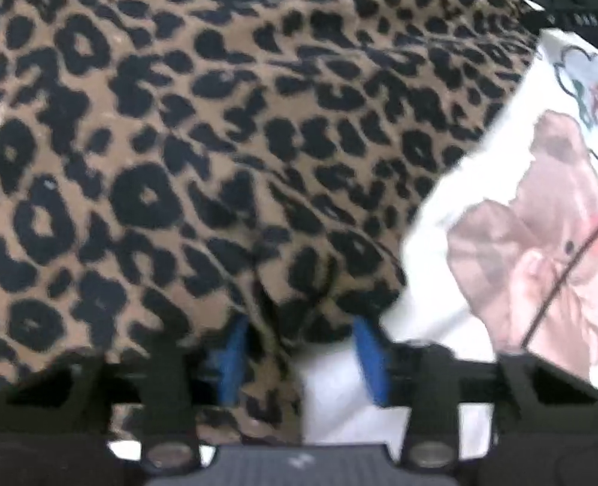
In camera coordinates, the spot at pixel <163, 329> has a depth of 165 mm.
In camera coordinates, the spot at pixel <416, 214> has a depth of 232 mm.
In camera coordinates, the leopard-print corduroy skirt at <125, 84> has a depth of 166 mm.
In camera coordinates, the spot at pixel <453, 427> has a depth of 65 mm.
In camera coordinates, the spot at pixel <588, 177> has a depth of 312 mm.
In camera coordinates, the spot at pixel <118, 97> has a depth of 165 mm.
